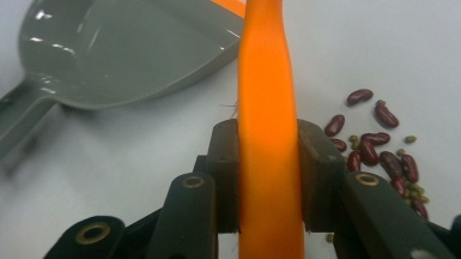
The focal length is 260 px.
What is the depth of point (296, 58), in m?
0.191
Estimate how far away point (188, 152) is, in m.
0.181
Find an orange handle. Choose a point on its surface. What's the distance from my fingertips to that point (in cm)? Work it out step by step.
Where the fingertips would meet: pixel (265, 159), depth ≈ 11.2 cm
Orange handle: pixel (271, 239), depth ≈ 8.3 cm
Forward = object depth - fingertip depth = 8.3 - 11.2 = -2.9 cm
Right of the fingertips ≈ 0.0 cm
Down from the fingertips ≈ 2.4 cm
Total distance = √(forward² + right² + down²) = √((-2.9)² + 0.0² + 2.4²) = 3.8 cm
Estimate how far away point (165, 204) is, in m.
0.064
